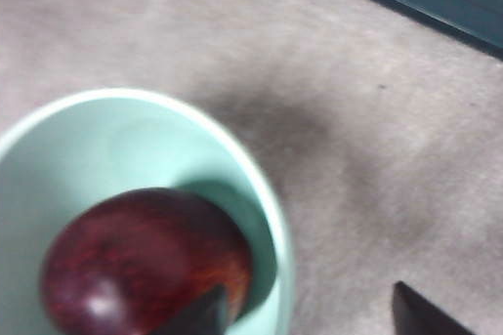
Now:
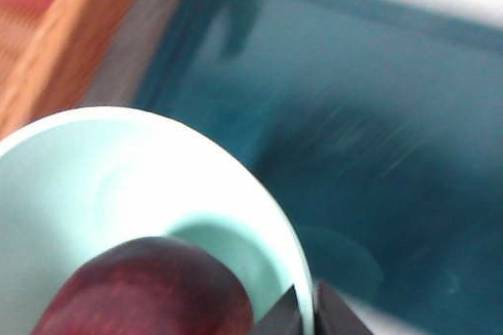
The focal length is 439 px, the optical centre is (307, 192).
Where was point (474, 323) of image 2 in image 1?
out of view
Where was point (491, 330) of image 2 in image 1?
out of view
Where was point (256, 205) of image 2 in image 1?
moved
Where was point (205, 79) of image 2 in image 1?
out of view
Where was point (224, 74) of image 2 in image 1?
out of view
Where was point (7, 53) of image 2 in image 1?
out of view
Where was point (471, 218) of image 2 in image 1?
out of view
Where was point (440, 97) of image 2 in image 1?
out of view
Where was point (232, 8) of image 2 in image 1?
out of view
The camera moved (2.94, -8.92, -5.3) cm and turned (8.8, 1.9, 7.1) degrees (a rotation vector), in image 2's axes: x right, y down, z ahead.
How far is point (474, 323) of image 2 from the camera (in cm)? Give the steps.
Same point in image 1: out of view, so can't triangulate
Depth by eye ~ 20.9 cm
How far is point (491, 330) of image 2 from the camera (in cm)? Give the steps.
Same point in image 1: out of view, so can't triangulate
Depth by eye ~ 20.7 cm
